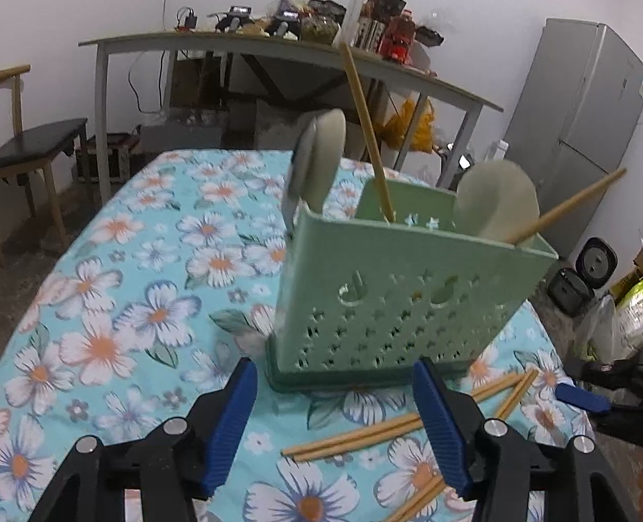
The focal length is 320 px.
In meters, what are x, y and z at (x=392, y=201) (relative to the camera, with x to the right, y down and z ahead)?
(0.047, -0.041, 0.209)

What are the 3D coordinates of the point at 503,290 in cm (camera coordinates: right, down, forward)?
(12.3, 1.8, 19.1)

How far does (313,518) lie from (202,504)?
0.212 ft

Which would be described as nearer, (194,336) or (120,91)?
(194,336)

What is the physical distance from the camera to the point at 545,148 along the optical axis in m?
1.488

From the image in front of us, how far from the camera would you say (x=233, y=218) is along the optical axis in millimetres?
365

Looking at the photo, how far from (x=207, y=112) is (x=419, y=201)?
1.148 m

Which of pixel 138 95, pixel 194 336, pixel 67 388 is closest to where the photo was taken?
pixel 67 388

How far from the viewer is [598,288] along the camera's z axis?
1.258 metres

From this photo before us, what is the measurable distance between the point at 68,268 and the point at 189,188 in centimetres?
20.5

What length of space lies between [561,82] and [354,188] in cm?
188.9

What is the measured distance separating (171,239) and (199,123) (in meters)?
0.843

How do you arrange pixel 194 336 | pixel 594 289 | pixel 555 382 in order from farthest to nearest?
pixel 594 289 > pixel 555 382 > pixel 194 336

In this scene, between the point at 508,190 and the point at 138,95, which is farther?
the point at 138,95

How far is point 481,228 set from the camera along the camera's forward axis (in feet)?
0.627

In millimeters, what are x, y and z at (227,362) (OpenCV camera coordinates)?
(-69, 73, 218)

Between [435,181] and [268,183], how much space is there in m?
1.310

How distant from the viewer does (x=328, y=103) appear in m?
1.592

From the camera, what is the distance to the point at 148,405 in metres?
0.172

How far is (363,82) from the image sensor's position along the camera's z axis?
61.01 inches

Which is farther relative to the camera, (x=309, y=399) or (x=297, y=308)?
(x=309, y=399)

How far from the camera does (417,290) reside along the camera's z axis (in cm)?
17.4

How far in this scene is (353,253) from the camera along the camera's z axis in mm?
149
